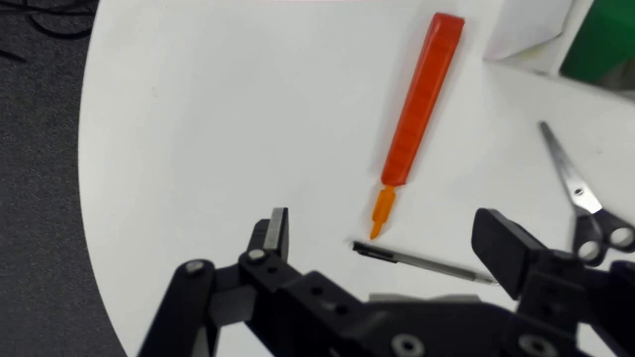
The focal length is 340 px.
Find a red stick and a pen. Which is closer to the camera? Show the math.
Red stick: pixel (415, 119), depth: about 26.5 cm
Pen: pixel (429, 264), depth: about 32.8 cm
Compare the depths: 26.5 < 32.8
Answer: red stick
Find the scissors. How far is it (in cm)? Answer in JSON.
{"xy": [588, 201], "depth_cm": 28.4}
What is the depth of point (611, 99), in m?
0.253
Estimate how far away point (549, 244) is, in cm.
30.7
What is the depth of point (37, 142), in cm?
119.3
